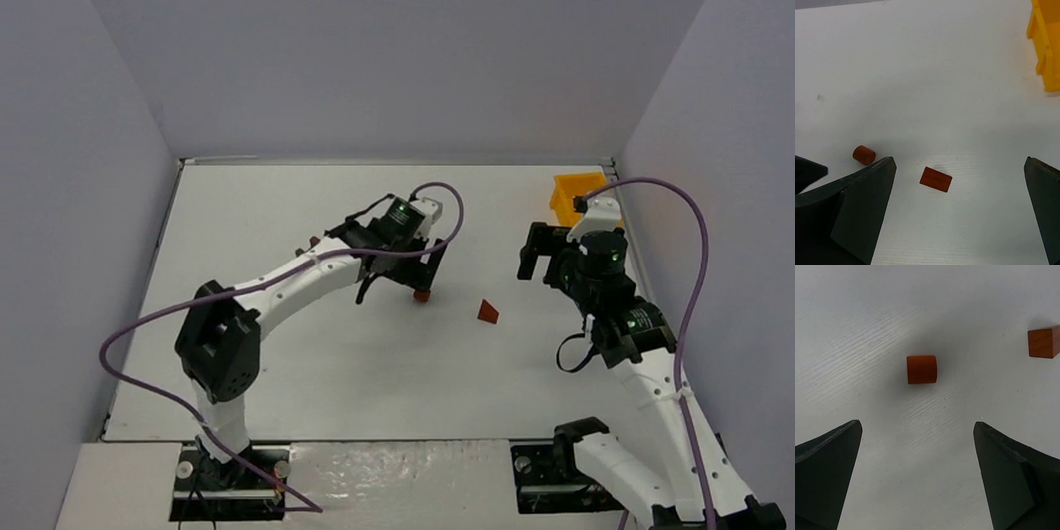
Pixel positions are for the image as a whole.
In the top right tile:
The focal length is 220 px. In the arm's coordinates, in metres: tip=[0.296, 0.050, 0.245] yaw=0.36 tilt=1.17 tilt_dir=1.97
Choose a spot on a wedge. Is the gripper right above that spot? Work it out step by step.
Wedge: pixel (936, 179)
Going straight down, the gripper lands at: (974, 186)
Error right in the image ≈ -0.063 m
Error up in the image ≈ 0.011 m
Image right, in the arm's axes = (cos(yaw), sin(yaw)) = (cos(0.36), sin(0.36)) = (0.936, 0.352)
Image up, in the arm's axes = (-sin(yaw), cos(yaw)) = (-0.352, 0.936)
Move = error right × image right + error up × image up = -0.063 × (0.936, 0.352) + 0.011 × (-0.352, 0.936) = (-0.063, -0.012) m
Target = tip + move = (0.296, 0.050) + (-0.063, -0.012) = (0.233, 0.038) m
Distance to move = √((-0.063)² + (-0.012)²) = 0.064 m
Lined up (within 0.02 m)? 0.064 ≥ 0.02, so no
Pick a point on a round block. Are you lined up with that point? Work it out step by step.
Round block: pixel (864, 154)
Going straight down, the gripper lands at: (974, 186)
Error right in the image ≈ -0.197 m
Error up in the image ≈ 0.057 m
Image right, in the arm's axes = (cos(yaw), sin(yaw)) = (cos(0.36), sin(0.36)) = (0.936, 0.352)
Image up, in the arm's axes = (-sin(yaw), cos(yaw)) = (-0.352, 0.936)
Move = error right × image right + error up × image up = -0.197 × (0.936, 0.352) + 0.057 × (-0.352, 0.936) = (-0.204, -0.016) m
Target = tip + move = (0.296, 0.050) + (-0.204, -0.016) = (0.092, 0.034) m
Distance to move = √((-0.204)² + (-0.016)²) = 0.205 m
Lined up (within 0.02 m)? 0.205 ≥ 0.02, so no
